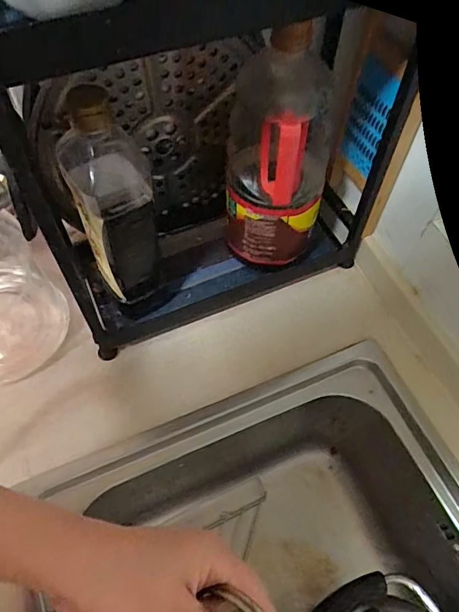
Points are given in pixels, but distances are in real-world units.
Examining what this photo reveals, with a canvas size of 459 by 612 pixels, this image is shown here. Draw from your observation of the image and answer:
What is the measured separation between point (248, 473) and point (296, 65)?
1.711 feet

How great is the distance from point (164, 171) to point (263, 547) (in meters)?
0.523

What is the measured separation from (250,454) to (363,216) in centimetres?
36.5

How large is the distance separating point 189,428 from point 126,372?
0.104 m

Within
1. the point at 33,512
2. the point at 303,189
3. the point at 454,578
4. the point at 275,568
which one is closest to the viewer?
the point at 33,512

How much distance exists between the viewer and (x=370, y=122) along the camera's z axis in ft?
1.673

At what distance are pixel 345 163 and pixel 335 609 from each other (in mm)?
487

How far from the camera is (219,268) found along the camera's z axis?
1.988 feet

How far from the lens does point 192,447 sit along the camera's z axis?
20.49 inches

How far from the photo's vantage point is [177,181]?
1.946 feet

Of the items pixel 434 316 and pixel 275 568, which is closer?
pixel 434 316

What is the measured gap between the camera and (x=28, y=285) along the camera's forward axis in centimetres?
59.4

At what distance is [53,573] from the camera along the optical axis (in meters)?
0.239

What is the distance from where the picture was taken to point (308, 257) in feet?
1.988

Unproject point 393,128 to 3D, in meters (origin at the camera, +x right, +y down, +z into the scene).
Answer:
(0.158, -0.171, 0.446)

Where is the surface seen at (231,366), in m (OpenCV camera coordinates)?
(0.003, 0.073, 0.555)

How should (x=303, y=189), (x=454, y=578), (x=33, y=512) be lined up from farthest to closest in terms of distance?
(x=454, y=578)
(x=303, y=189)
(x=33, y=512)

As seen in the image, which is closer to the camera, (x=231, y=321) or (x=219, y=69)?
(x=219, y=69)

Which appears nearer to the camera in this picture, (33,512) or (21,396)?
(33,512)

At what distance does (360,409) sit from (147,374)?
319 mm

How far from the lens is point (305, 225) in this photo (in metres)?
0.550

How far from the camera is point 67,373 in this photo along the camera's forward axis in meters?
0.552

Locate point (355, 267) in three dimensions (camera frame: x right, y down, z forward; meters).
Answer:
(0.173, -0.053, 0.632)
